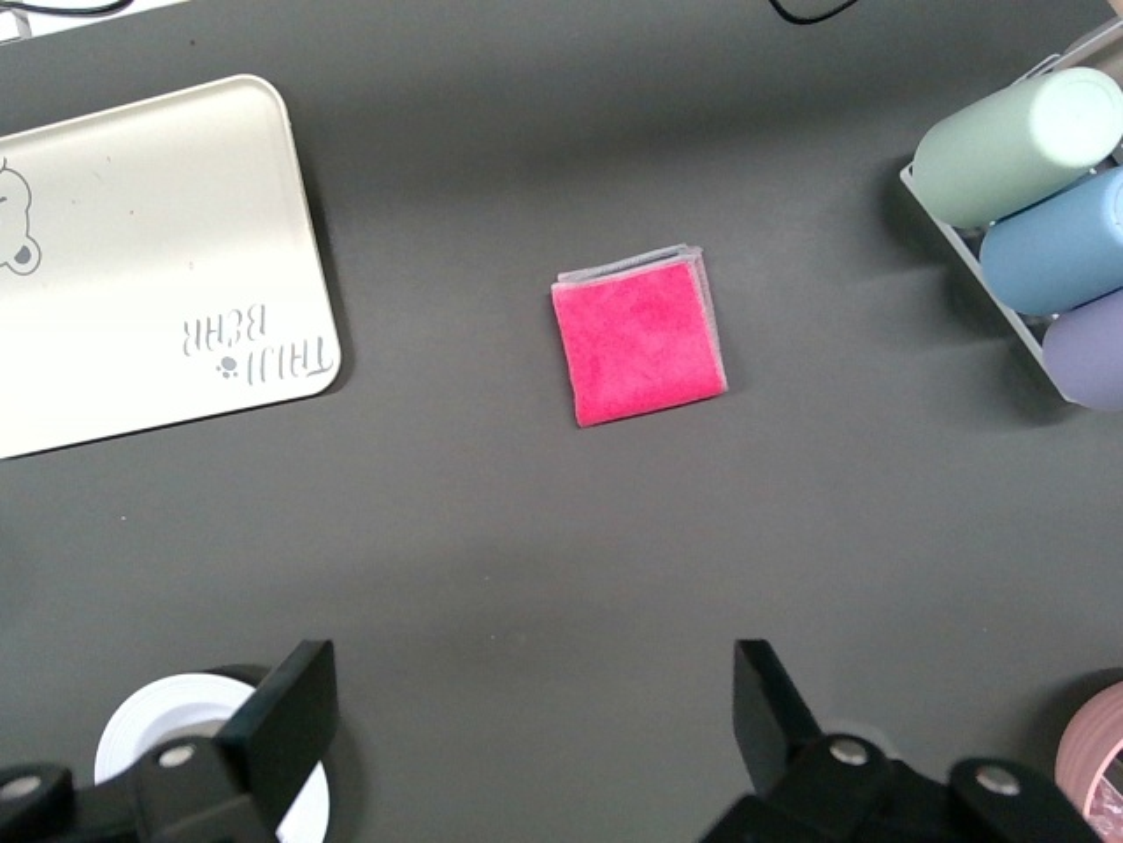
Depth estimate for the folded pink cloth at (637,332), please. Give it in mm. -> 530 millimetres or so.
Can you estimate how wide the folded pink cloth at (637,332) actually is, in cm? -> It measures about 12.0 centimetres.
